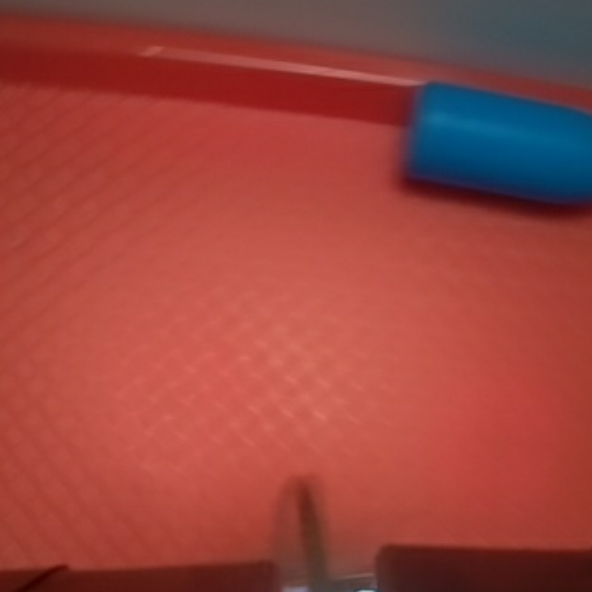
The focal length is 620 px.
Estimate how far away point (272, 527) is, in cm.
21.0
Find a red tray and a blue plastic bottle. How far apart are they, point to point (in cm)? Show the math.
Red tray: pixel (84, 282), depth ≈ 21.6 cm
Blue plastic bottle: pixel (477, 140), depth ≈ 20.5 cm
Offset in the image plane ≈ 14.4 cm
Depth offset = 21.6 - 20.5 = 1.1 cm
Total distance = √(offset in the image plane² + depth offset²) = √(14.4² + 1.1²) = 14.4 cm
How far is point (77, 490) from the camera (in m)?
0.207
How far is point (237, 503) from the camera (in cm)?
21.0
